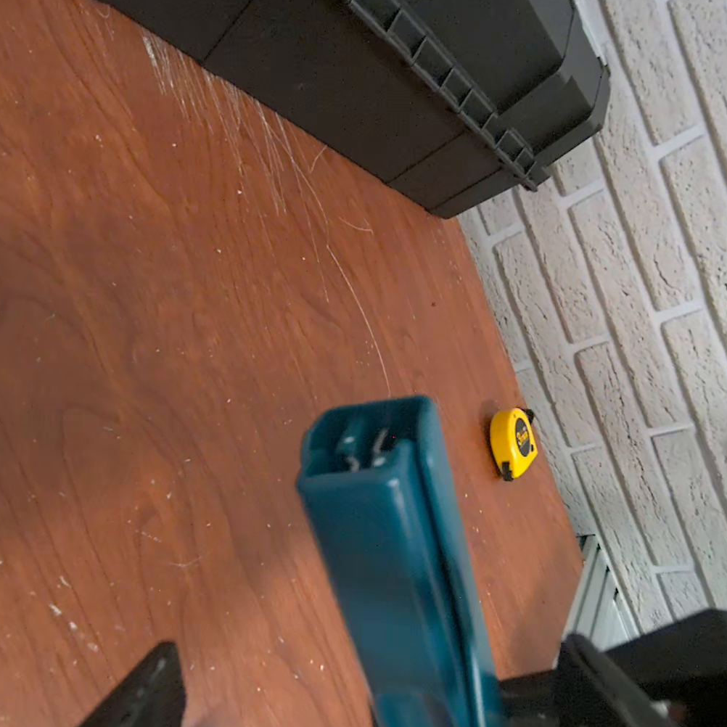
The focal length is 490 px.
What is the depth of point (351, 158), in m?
0.407
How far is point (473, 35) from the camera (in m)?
0.309
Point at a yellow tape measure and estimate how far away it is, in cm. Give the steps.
Position in the image: (512, 443)
Edges: (508, 410), (518, 477)
Apparent size = √((518 - 508)² + (477 - 410)²) = 68 px
Physical size ≈ 6.0 cm
Distance = focal length · physical size / apparent size = 490 · 6.0 / 68 = 43.2 cm
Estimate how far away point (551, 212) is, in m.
0.553
